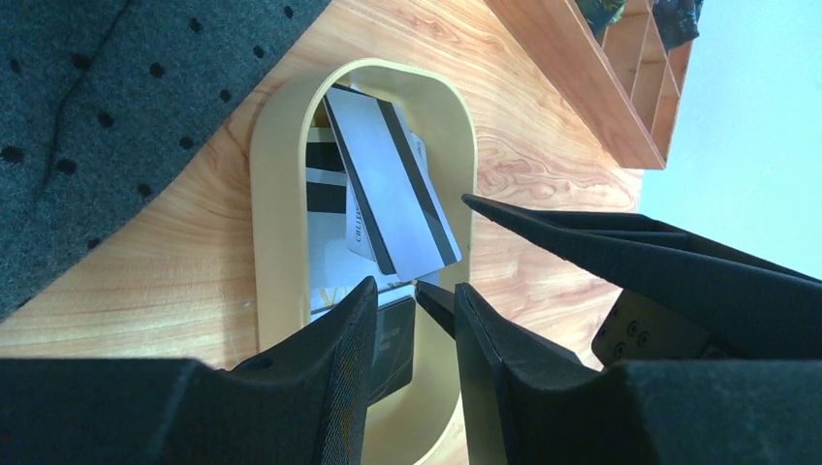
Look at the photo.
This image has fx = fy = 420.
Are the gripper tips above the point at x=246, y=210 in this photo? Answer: No.
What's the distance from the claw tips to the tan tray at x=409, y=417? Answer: Estimated at 116 millimetres.
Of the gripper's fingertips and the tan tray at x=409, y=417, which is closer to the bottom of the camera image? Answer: The tan tray at x=409, y=417 is closer to the bottom edge than the gripper's fingertips.
